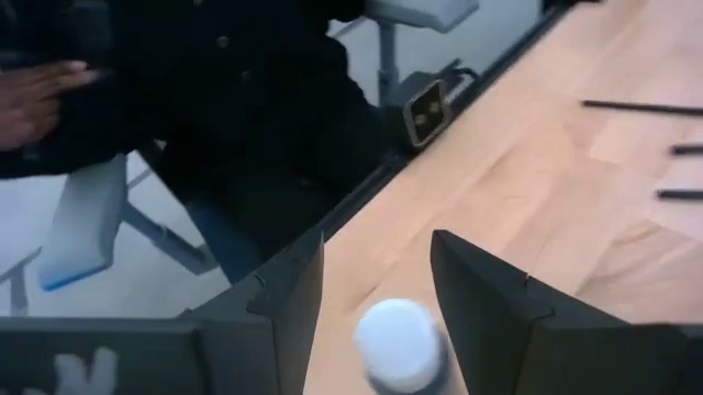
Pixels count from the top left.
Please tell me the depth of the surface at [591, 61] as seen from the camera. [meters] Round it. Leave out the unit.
0.31
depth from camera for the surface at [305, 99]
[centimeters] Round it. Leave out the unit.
66
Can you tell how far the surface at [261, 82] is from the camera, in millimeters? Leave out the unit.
600
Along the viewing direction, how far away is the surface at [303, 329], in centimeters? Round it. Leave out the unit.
8
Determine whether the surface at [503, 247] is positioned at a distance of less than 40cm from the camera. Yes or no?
Yes
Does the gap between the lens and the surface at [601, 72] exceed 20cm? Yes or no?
Yes
